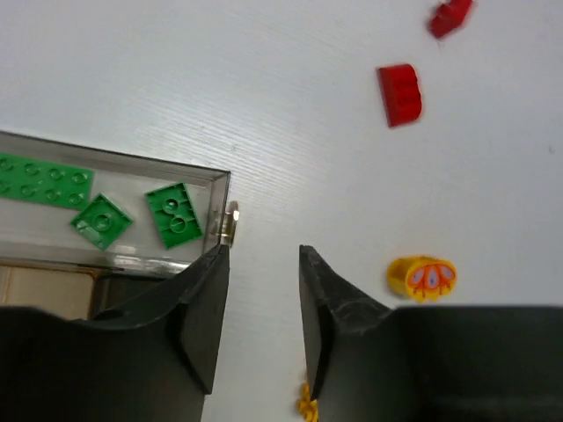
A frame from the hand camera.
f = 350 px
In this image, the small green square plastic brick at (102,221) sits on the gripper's left.
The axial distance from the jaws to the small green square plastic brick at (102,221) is 8.4 centimetres.
